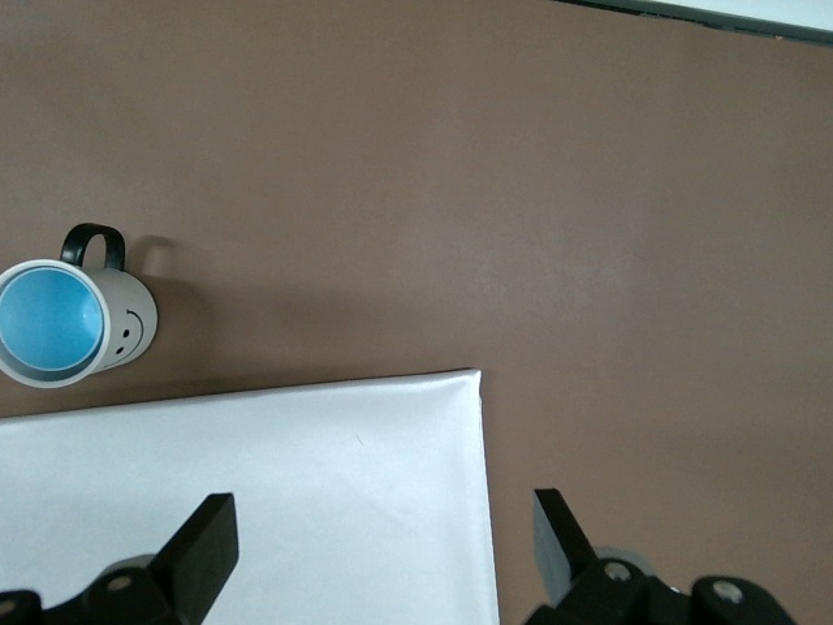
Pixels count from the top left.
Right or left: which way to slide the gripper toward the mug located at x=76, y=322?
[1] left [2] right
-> 1
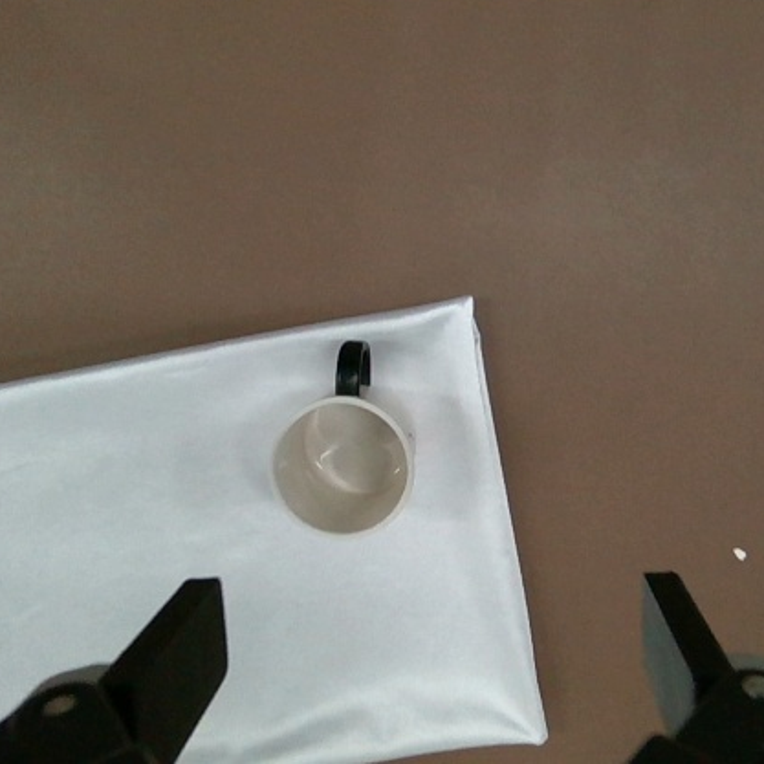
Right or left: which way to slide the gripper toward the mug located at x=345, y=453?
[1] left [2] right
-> 1
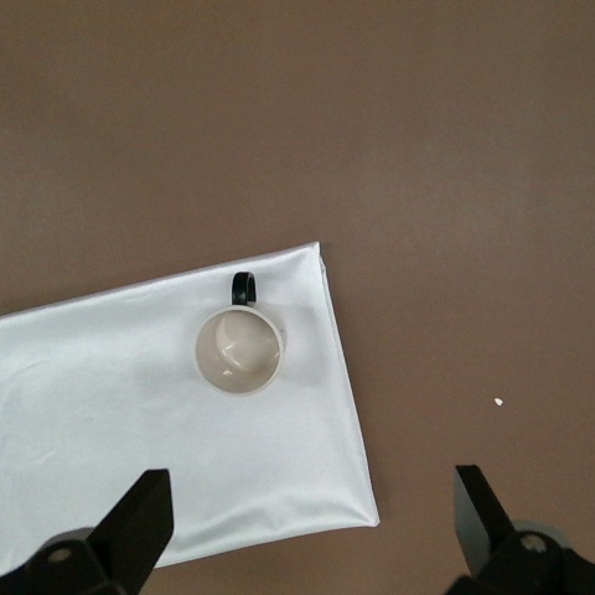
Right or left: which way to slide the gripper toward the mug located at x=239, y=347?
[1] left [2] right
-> 1
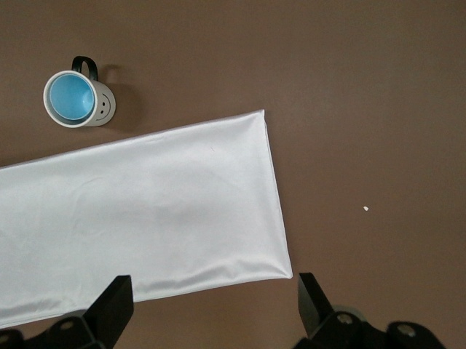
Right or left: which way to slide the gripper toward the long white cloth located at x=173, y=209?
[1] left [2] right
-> 1
